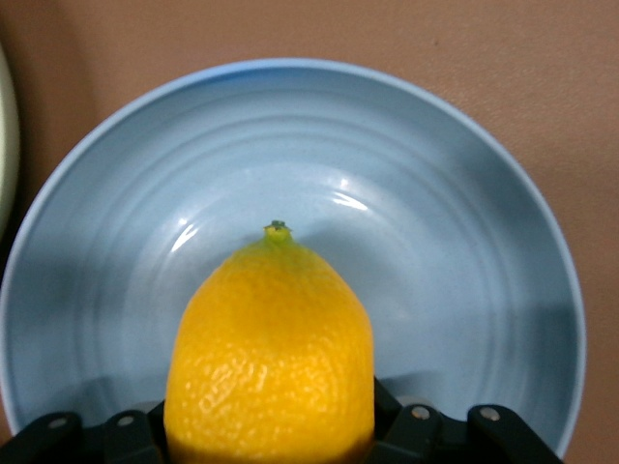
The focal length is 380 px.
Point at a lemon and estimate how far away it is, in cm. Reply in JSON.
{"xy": [272, 376], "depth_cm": 8.6}
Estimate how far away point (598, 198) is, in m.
0.14
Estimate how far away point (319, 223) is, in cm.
13.3
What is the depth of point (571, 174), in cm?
14.2
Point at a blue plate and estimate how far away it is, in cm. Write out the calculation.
Position in the image: (383, 179)
Endpoints: (16, 238), (572, 262)
Apparent size = √((572 - 16)² + (262 - 238)²) = 557 px
Physical size ≈ 17.7 cm
Depth = focal length · physical size / apparent size = 380 · 17.7 / 557 = 12.1 cm
